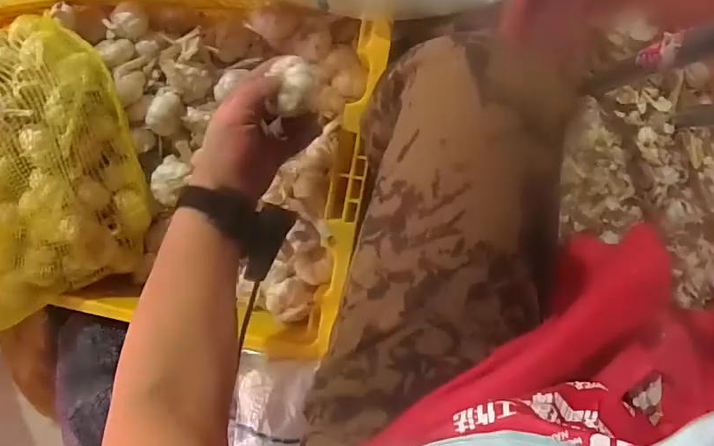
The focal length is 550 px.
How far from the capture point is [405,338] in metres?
0.365

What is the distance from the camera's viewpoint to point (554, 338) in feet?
1.244

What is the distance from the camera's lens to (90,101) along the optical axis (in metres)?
0.492

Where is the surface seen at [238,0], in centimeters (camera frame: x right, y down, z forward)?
(-12.5, -24.4, 54.6)

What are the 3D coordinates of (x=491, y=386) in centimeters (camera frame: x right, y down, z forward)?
(9.5, 11.2, 36.2)

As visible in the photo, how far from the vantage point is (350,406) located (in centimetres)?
38.4

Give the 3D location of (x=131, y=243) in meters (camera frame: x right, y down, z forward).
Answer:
(-0.249, 0.014, 0.570)

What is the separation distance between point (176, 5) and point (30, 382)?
549 millimetres

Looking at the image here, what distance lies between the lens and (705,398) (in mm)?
420

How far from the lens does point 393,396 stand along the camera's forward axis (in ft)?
1.212

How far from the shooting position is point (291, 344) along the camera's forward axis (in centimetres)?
56.3

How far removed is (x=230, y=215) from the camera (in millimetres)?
427

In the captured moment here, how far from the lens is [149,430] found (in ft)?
0.919
